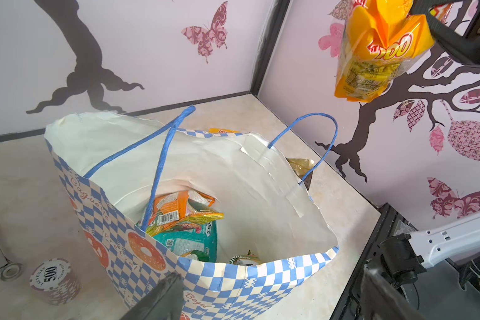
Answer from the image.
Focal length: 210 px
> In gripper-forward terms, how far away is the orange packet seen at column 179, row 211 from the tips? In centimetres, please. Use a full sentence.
The forward distance from the fingertips along the gripper's pointing direction to the orange packet seen at column 179, row 211 is 24.2 centimetres.
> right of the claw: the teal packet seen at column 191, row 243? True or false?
false
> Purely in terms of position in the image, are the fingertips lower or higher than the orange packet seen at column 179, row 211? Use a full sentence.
The fingertips are lower in the image.
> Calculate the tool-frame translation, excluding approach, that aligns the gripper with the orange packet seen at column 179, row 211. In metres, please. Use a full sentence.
The alignment correction needed for the orange packet seen at column 179, row 211 in the gripper frame is 0.161 metres to the left and 0.148 metres down.
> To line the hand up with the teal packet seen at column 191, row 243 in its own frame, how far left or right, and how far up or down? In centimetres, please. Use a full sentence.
The in-plane displacement from the gripper axis to the teal packet seen at column 191, row 243 amounts to 15.1 centimetres to the left and 22.4 centimetres down.
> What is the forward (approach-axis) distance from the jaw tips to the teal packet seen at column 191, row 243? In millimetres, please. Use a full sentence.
The approach-axis offset between the TCP and the teal packet seen at column 191, row 243 is 243 millimetres.
